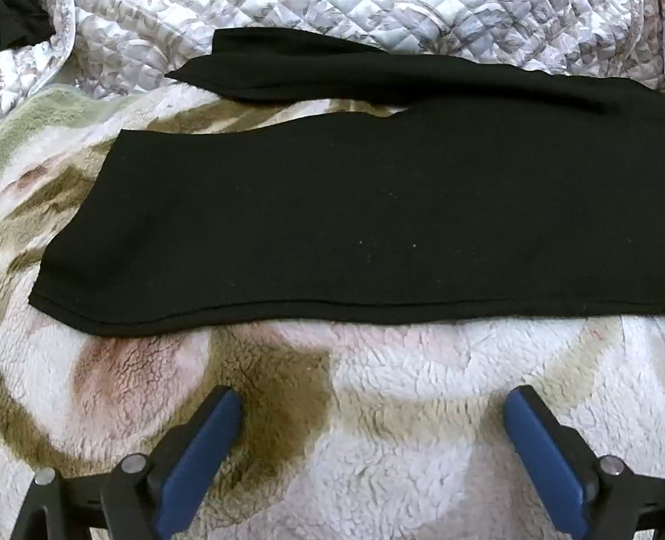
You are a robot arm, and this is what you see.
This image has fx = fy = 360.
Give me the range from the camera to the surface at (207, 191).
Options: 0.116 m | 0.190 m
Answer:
0.190 m
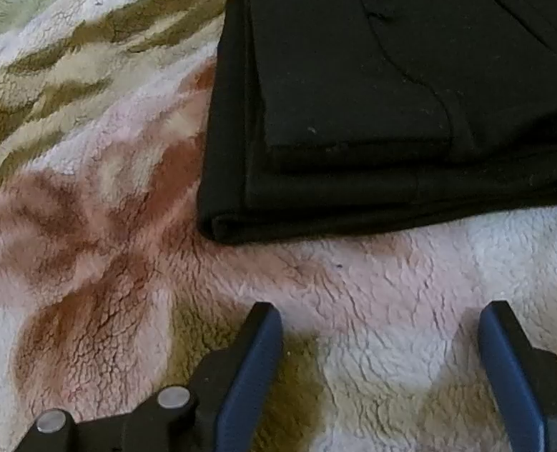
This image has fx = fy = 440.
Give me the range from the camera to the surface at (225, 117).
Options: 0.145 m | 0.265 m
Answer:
0.145 m
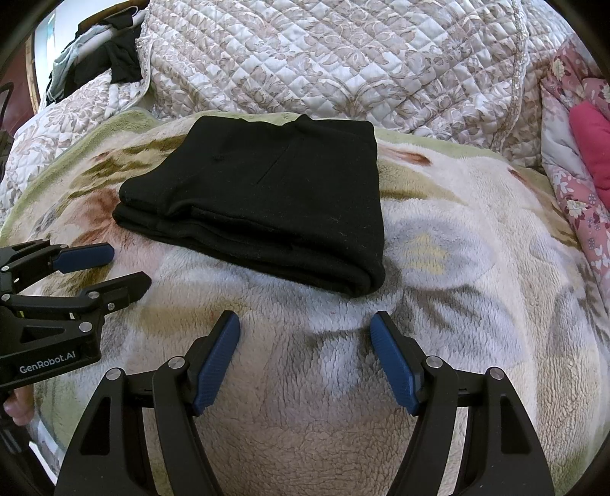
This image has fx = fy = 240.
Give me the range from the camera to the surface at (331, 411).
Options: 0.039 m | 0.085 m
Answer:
0.085 m
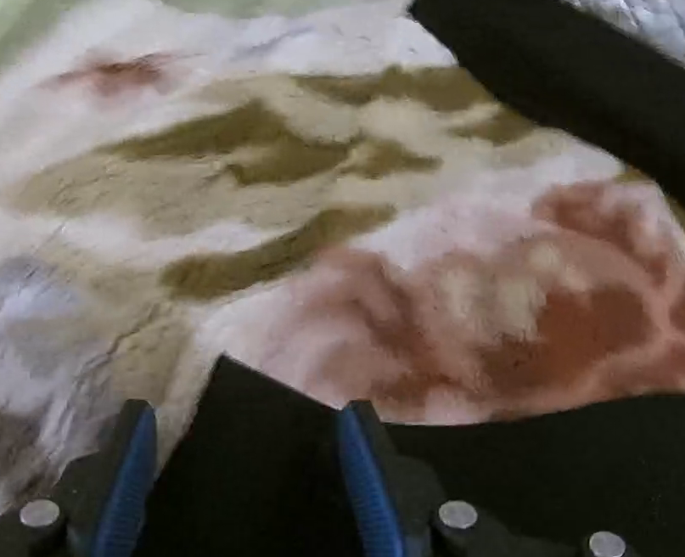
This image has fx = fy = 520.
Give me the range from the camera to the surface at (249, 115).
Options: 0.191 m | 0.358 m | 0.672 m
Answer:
0.191 m
